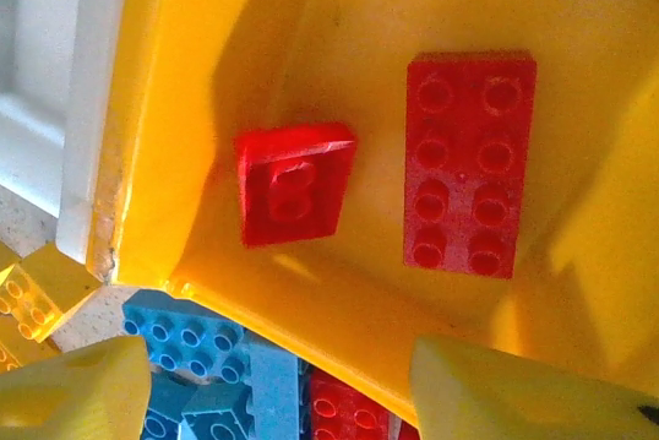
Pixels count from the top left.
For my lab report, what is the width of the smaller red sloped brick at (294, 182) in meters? around 0.032m
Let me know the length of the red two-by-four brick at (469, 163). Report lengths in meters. around 0.062m
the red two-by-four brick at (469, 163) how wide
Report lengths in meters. around 0.031m
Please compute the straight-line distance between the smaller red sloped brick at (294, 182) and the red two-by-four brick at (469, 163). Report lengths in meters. around 0.048m
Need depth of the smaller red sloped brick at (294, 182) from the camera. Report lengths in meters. around 0.139m
